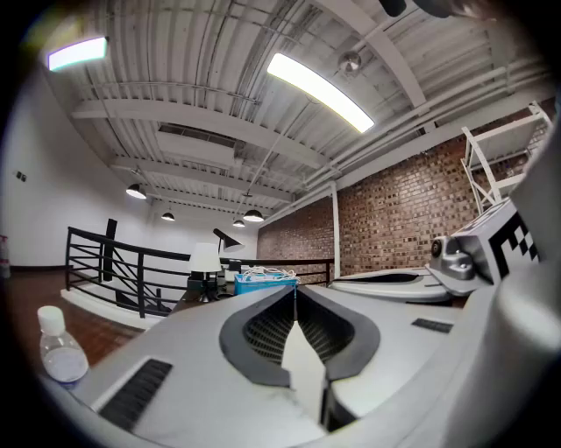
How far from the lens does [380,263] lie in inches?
62.20

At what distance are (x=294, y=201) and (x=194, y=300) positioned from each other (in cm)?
327.3

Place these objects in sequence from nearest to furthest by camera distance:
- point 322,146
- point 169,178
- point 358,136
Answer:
point 358,136 < point 322,146 < point 169,178

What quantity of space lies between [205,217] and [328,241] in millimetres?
4366

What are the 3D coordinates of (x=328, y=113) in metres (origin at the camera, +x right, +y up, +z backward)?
(0.559, 1.481, -1.465)

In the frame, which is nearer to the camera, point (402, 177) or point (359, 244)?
point (402, 177)

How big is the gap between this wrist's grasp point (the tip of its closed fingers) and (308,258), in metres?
2.970

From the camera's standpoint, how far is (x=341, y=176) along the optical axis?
244.1 cm

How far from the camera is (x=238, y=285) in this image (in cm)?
71.1

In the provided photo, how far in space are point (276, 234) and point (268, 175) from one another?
2.136m

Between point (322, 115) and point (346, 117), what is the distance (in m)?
0.662

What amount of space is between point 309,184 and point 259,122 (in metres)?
1.597

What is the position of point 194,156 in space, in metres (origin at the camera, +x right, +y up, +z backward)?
(-1.602, 1.126, -1.864)

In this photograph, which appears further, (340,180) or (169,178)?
(169,178)

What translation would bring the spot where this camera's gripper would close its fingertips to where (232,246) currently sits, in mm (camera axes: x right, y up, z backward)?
(-341, -100, -655)

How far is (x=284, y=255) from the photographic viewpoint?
3.833m

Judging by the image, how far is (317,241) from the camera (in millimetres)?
2781

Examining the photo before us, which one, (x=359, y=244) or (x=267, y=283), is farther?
(x=359, y=244)

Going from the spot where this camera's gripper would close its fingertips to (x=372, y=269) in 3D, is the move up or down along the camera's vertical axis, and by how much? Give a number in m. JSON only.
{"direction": "down", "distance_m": 0.641}

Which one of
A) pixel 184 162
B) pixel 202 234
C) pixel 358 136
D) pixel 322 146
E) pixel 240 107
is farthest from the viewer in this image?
pixel 202 234

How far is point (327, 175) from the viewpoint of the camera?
2310 millimetres

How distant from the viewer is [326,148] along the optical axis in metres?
2.125

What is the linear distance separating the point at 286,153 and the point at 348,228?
1.643 m

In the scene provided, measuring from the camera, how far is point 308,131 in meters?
1.815

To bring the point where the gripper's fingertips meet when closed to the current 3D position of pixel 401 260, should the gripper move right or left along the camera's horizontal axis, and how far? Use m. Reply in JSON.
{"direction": "right", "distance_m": 1.455}

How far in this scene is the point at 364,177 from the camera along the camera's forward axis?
1.993m

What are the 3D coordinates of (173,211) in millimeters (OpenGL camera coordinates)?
(-4146, 366, -3925)
